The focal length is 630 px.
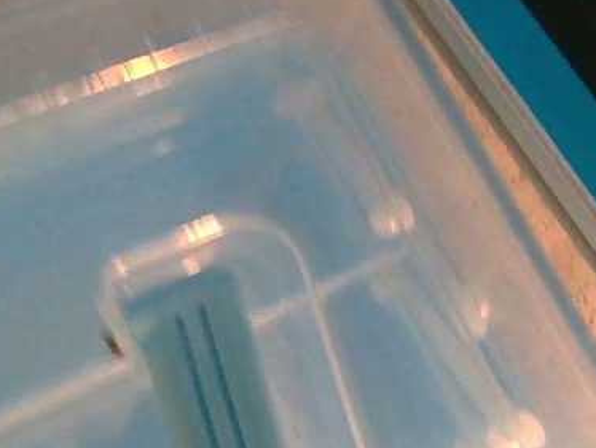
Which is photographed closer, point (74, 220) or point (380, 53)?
point (74, 220)

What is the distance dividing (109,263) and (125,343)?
0.030 m

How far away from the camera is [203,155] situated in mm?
250

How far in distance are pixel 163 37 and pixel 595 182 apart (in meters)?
0.207

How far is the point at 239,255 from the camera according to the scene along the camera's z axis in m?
0.239

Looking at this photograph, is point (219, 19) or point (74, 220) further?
point (219, 19)

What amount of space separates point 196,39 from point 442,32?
0.379 ft

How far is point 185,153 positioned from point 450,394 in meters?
0.140

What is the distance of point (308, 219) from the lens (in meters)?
0.251

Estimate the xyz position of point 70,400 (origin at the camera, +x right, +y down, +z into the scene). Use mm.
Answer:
(-79, 61, 207)

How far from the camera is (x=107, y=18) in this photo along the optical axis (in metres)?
0.261

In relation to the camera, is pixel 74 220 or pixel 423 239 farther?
pixel 423 239

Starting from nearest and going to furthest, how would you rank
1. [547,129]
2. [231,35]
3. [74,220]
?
[74,220]
[231,35]
[547,129]

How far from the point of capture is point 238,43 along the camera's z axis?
0.888ft

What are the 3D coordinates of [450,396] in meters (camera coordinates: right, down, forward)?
(0.059, 0.067, 0.239)

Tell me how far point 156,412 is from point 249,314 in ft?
0.160

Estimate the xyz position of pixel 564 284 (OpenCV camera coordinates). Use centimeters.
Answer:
(11.3, 2.6, 26.7)

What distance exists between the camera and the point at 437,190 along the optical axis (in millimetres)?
268

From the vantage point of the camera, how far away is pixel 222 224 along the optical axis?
9.52 inches

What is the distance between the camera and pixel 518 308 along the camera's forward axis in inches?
10.18

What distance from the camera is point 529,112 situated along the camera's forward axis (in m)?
0.294

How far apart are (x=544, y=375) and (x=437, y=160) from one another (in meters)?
0.099

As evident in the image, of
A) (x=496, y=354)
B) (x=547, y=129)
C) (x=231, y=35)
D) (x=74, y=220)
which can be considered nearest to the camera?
(x=74, y=220)
